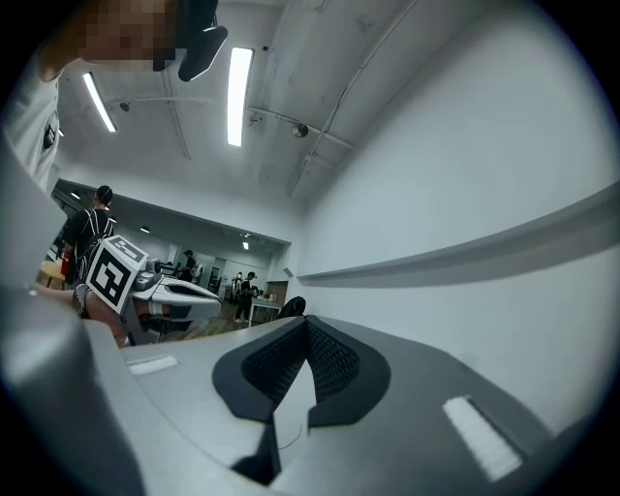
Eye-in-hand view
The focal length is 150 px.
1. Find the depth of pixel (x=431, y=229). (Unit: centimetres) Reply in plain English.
The range from the camera to pixel (x=431, y=229) is 62.6 centimetres.
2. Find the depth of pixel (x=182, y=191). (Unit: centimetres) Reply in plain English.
The range from the camera to pixel (x=182, y=191) is 235.2 centimetres.
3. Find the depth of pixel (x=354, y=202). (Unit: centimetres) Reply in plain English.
The range from the camera to pixel (x=354, y=202) is 144.3 centimetres.
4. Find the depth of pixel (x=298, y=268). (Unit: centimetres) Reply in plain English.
The range from the camera to pixel (x=298, y=268) is 270.4 centimetres.
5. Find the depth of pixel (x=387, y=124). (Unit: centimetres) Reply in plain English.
The range from the camera to pixel (x=387, y=124) is 111.3 centimetres.
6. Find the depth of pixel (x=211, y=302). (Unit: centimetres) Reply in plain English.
The range from the camera to pixel (x=211, y=302) is 18.8 centimetres.
